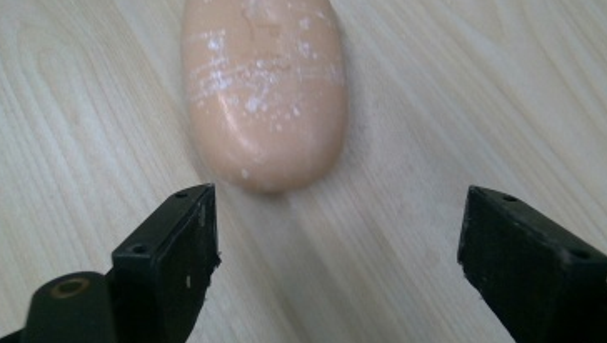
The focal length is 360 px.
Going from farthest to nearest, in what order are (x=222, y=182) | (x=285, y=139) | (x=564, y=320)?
1. (x=222, y=182)
2. (x=285, y=139)
3. (x=564, y=320)

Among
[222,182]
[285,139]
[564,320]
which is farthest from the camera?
[222,182]

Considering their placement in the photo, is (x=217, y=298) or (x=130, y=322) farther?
(x=217, y=298)

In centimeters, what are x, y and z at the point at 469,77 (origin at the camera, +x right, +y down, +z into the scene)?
(6.9, -3.9, 15.1)

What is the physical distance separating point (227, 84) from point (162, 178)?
4.9 cm

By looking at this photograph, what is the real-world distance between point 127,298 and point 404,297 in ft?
0.332

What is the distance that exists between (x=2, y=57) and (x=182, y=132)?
3.22 inches

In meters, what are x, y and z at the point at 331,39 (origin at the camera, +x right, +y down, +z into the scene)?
(0.010, -0.046, 0.126)

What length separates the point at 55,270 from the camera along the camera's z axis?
13.3 centimetres

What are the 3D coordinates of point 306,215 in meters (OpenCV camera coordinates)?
(0.001, 0.017, 0.139)

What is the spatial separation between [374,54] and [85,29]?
0.121m

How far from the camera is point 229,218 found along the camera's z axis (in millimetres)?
138

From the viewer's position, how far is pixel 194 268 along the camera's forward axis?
3.11 inches

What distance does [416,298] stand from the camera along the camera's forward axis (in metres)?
0.134

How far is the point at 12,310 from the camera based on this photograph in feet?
0.427

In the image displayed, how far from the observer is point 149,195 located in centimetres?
13.9

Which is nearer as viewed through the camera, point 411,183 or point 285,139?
point 285,139

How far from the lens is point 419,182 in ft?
0.466

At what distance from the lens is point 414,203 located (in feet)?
0.460

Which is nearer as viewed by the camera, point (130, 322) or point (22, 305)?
point (130, 322)

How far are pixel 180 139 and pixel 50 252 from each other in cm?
6.4

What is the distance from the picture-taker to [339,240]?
13.7cm

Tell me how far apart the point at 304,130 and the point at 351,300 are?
0.215 ft
